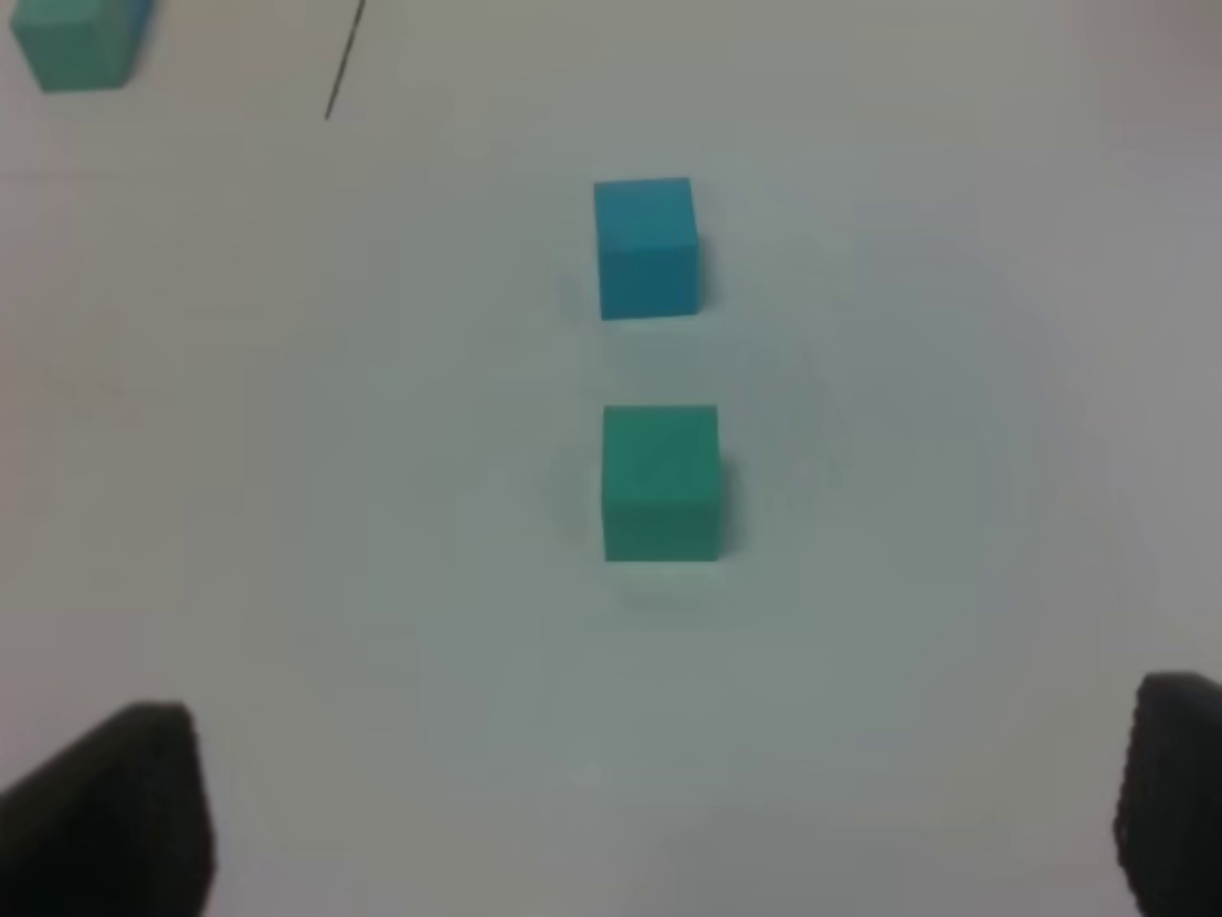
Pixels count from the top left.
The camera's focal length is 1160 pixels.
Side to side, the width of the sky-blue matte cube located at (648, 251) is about 0.04 metres.
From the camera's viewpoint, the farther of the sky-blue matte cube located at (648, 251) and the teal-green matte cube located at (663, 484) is the sky-blue matte cube.
